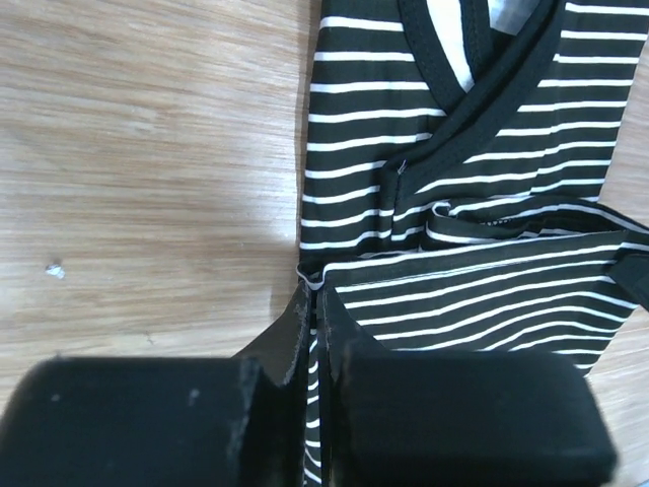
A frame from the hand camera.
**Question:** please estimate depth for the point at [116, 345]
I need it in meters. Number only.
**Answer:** 0.138

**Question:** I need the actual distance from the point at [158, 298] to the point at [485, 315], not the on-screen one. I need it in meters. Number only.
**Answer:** 0.143

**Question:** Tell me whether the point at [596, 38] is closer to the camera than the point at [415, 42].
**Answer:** no

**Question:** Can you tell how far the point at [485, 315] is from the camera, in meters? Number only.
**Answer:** 0.187

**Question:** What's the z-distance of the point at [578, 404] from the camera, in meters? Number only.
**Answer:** 0.032

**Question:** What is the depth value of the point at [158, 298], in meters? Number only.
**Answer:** 0.139

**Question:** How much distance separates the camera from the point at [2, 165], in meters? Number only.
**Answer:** 0.108

